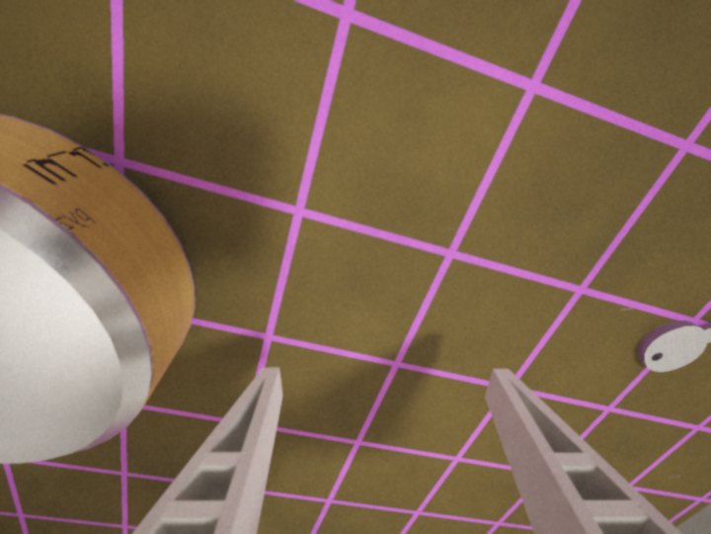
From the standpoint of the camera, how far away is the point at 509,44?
0.077 metres

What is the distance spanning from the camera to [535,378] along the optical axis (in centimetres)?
12.9

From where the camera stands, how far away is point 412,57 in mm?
78

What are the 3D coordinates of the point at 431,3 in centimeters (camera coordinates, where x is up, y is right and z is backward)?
(5.6, 1.6, -7.3)

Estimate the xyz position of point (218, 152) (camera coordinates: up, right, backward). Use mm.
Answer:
(29, -35, -86)

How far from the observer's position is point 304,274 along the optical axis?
104 millimetres

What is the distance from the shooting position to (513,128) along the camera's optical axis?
0.281 ft

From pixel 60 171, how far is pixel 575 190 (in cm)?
12.4

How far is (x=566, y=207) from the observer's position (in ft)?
0.316

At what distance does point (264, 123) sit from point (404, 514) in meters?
0.190

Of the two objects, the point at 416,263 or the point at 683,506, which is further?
the point at 683,506

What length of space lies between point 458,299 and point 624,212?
52mm

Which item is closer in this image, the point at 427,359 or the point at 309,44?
the point at 309,44

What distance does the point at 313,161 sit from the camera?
0.088m

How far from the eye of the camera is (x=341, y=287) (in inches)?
4.20

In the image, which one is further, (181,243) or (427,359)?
(427,359)

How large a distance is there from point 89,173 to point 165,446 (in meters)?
0.117

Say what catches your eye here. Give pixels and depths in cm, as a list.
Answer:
- key (673, 345): 11.9 cm
